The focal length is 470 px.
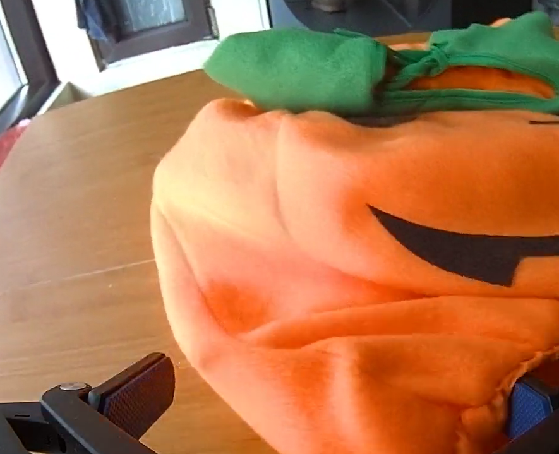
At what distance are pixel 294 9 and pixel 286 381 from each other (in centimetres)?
148.4

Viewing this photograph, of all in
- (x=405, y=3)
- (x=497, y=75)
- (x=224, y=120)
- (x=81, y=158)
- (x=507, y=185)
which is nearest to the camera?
(x=507, y=185)

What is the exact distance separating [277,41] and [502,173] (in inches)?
6.29

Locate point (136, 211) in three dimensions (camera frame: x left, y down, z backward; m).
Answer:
(0.089, -0.010, -0.286)

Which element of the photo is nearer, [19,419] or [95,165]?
[19,419]

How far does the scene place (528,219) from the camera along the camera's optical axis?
16.4 centimetres

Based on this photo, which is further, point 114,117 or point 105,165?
point 114,117

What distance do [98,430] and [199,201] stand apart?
0.502 feet

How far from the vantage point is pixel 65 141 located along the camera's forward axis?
1.261 feet

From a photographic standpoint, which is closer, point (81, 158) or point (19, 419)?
point (19, 419)

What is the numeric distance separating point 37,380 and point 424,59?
0.304 metres

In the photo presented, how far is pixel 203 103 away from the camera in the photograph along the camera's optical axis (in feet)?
1.273

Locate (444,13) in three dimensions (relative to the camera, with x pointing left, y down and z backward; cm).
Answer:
(-55.1, -74.1, -144.3)

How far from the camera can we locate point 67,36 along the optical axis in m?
1.466

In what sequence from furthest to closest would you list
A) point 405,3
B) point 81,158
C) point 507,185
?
point 405,3 > point 81,158 > point 507,185

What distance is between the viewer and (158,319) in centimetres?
21.7

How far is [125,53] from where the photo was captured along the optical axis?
1.551m

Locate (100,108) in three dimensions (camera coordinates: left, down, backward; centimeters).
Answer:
(17.3, -11.3, -42.4)

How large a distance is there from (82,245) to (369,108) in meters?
0.187

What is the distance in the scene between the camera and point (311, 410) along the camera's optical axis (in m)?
0.136

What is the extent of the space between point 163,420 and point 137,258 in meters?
0.101

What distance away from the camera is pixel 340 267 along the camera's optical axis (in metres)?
0.179

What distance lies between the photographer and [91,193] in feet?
1.021
